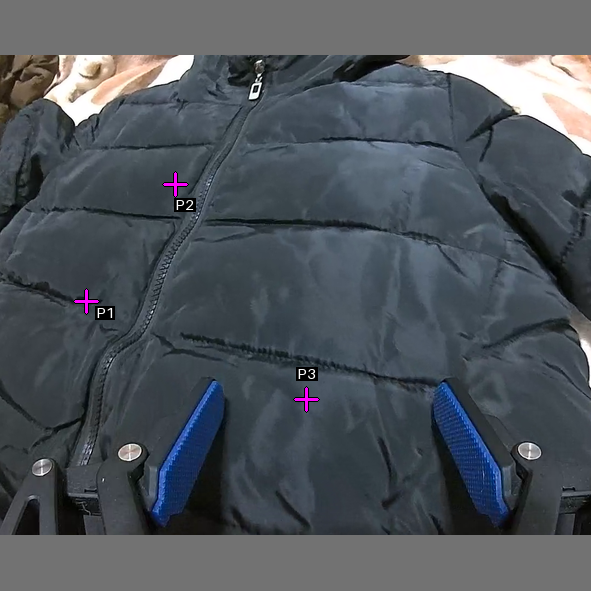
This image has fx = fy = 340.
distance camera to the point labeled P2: 223 mm
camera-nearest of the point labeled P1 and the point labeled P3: the point labeled P3
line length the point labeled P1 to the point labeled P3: 149 mm
